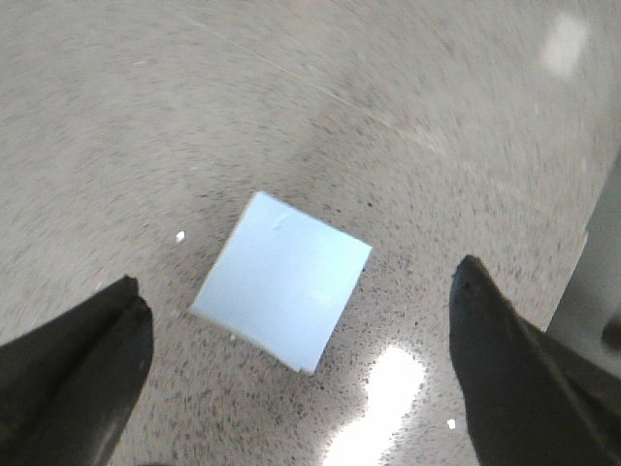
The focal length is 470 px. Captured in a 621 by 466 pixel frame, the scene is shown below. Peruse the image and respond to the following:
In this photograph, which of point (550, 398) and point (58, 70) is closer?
point (550, 398)

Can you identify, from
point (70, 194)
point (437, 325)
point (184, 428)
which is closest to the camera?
point (184, 428)

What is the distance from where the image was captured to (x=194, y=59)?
373 mm

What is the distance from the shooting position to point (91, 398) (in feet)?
0.261

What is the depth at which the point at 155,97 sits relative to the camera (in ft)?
1.190

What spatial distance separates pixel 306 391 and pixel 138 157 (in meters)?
0.201

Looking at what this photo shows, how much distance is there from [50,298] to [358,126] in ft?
0.800

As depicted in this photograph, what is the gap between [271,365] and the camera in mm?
305

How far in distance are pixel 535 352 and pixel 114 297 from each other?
2.96 inches

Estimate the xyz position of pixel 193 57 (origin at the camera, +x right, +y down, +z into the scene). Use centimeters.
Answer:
(-9.2, -12.0, 37.3)

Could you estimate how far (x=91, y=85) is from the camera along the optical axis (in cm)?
36.5

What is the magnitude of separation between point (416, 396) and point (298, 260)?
0.123 meters

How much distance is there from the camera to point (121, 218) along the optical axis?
33.4 centimetres

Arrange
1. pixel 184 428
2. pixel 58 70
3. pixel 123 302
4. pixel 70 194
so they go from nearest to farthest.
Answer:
pixel 123 302 → pixel 184 428 → pixel 70 194 → pixel 58 70

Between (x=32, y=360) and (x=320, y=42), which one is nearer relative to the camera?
(x=32, y=360)

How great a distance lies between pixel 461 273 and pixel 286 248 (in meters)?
0.162

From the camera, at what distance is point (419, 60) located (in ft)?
1.228

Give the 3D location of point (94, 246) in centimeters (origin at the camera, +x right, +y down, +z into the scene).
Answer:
(-14.9, 2.4, 32.8)

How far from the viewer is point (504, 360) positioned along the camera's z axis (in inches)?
3.41

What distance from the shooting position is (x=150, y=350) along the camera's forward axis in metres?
0.105

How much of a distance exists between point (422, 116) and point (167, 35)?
21.0 centimetres

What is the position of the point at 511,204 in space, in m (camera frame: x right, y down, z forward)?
(0.143, -0.005, 0.341)

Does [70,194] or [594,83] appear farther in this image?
[594,83]
